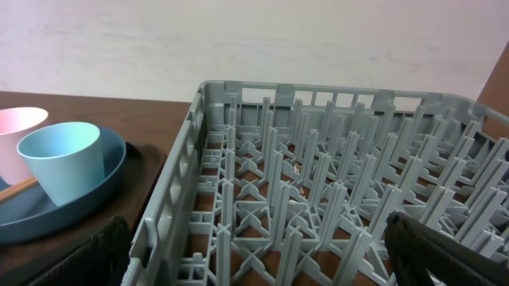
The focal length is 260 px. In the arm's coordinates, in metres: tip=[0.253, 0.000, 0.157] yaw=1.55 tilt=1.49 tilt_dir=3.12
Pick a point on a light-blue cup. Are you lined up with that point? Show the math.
Light-blue cup: at (76, 165)
Going straight down, the gripper lands: below the picture
Error right in the picture ~ -0.184 m
Error up in the picture ~ 0.156 m
Picture right, in the arm's axes = (cos(yaw), sin(yaw)) = (cos(1.55), sin(1.55)) = (0.021, 1.000)
Picture up, in the arm's axes = (-sin(yaw), cos(yaw)) = (-1.000, 0.021)
Move = error right * picture right + error up * picture up = -0.184 * (0.021, 1.000) + 0.156 * (-1.000, 0.021) = (-0.160, -0.181) m
Goal = tip + move = (0.253, 0.000) + (-0.160, -0.181) = (0.093, -0.181) m
Distance to move = sqrt((-0.160)**2 + (-0.181)**2) = 0.242 m
Lined up (within 0.02 m)? 0.242 >= 0.02, so no
